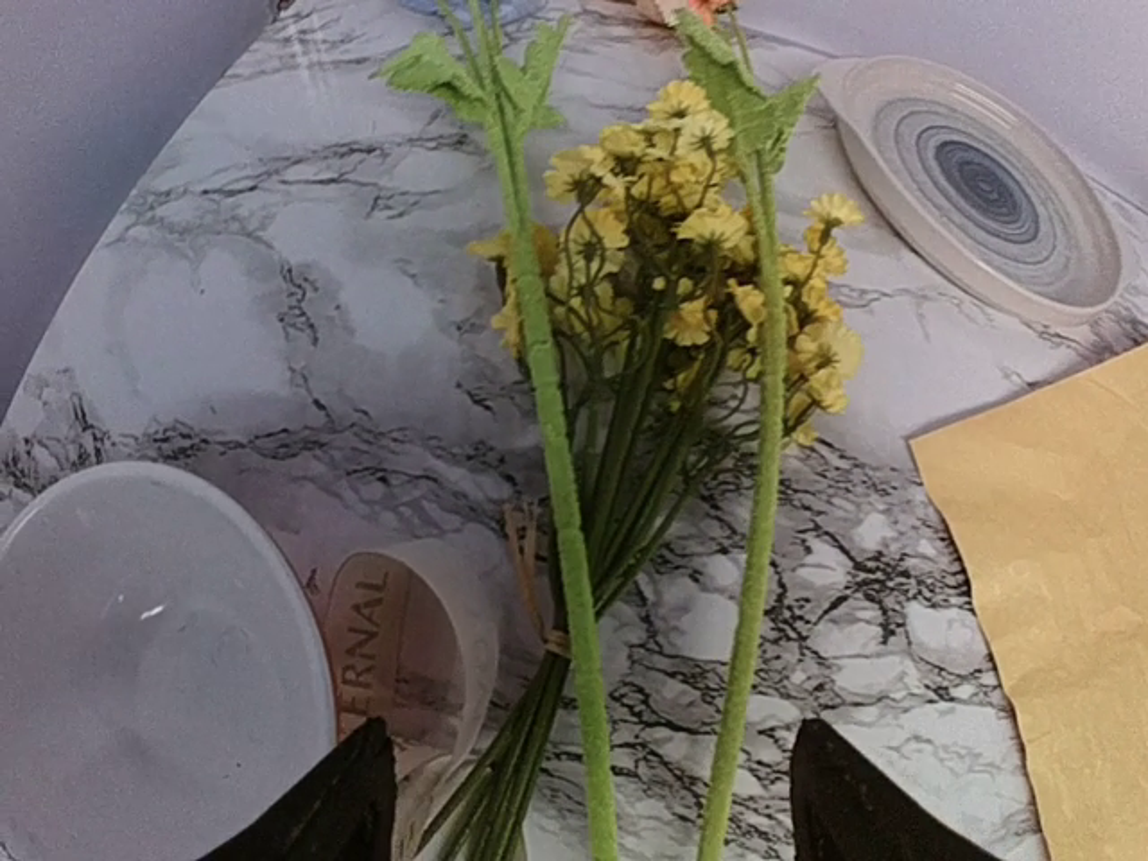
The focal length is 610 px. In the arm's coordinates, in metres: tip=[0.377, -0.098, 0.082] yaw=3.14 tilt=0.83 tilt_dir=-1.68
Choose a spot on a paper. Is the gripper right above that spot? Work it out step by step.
Paper: pixel (1037, 483)
Going straight down, the gripper lands at: (565, 725)
Offset right in the picture ≈ 0.193 m
Offset up in the picture ≈ 0.072 m
Picture right, in the arm's axes = (cos(yaw), sin(yaw)) = (cos(3.14), sin(3.14)) = (-1.000, 0.002)
Picture up, in the arm's axes = (-sin(yaw), cos(yaw)) = (-0.002, -1.000)
Move = offset right × picture right + offset up × picture up = 0.193 × (-1.000, 0.002) + 0.072 × (-0.002, -1.000) = (-0.193, -0.072) m
Target = tip + move = (0.377, -0.098) + (-0.193, -0.072) = (0.184, -0.170) m
Length of the move = √((-0.193)² + (-0.072)²) = 0.206 m
Lined up (within 0.02 m)? 0.206 ≥ 0.02, so no
